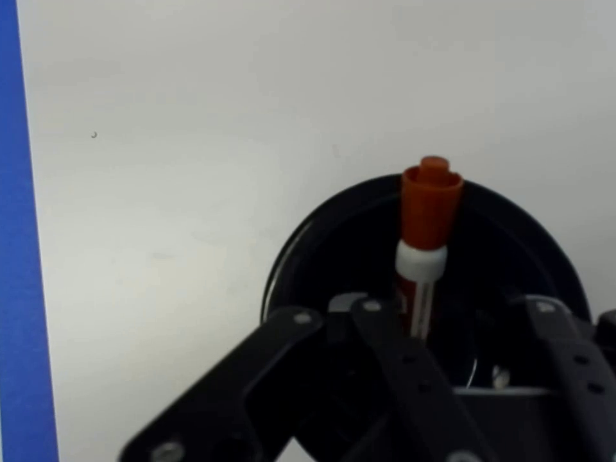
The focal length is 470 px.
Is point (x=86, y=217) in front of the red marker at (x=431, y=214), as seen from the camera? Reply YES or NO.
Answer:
NO
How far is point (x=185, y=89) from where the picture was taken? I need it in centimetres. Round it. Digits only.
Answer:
28
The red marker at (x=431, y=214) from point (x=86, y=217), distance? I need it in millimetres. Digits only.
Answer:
193
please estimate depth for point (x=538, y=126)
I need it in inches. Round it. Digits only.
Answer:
10
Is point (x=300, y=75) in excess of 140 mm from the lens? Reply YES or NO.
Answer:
YES
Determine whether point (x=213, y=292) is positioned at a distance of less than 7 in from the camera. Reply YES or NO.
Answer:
NO
